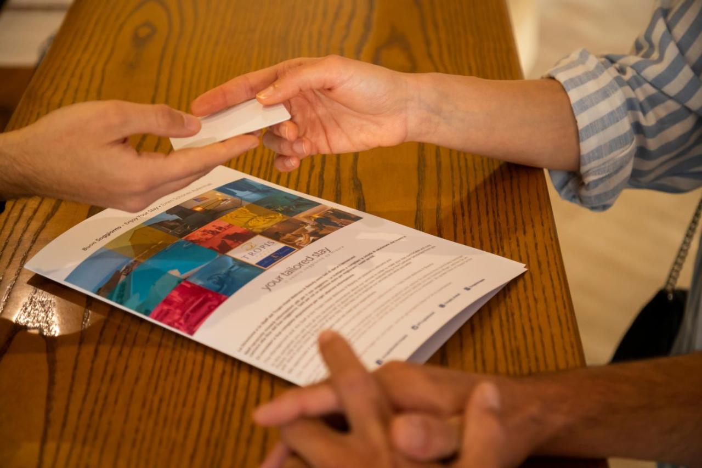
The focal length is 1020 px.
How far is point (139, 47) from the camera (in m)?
1.03
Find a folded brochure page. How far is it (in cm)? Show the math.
Location: (275, 275)
Opposite edges: (37, 254), (521, 272)
Size in the image = sqrt((521 - 37)**2 + (272 - 254)**2) = 484 px
Real size ~ 35.0 cm
Depth = focal length * real size / size in the image = 1020 * 35.0 / 484 = 73.8 cm
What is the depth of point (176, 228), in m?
0.78
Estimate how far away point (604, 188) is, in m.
0.90
